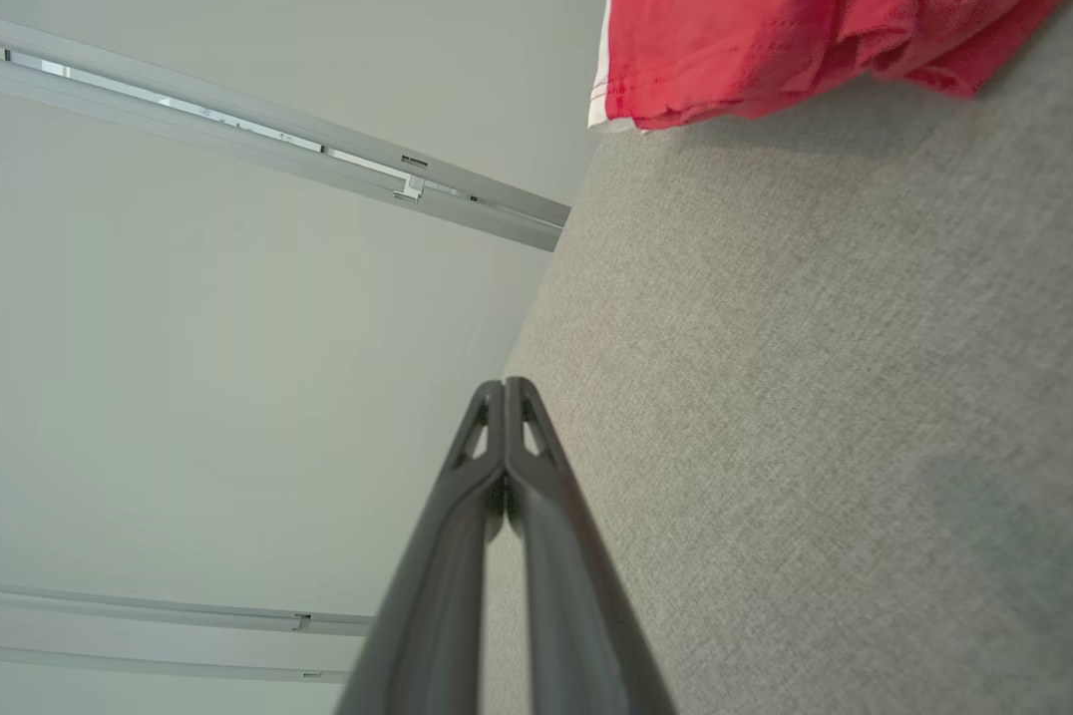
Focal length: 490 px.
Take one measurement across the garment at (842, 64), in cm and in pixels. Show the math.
Real span ≈ 15.0 cm
Opposite edges: (599, 64), (1003, 64)
Span in the image = 1003 − 599 = 404 px
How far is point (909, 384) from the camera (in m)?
0.13
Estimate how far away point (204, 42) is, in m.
0.57
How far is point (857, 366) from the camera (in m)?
0.14
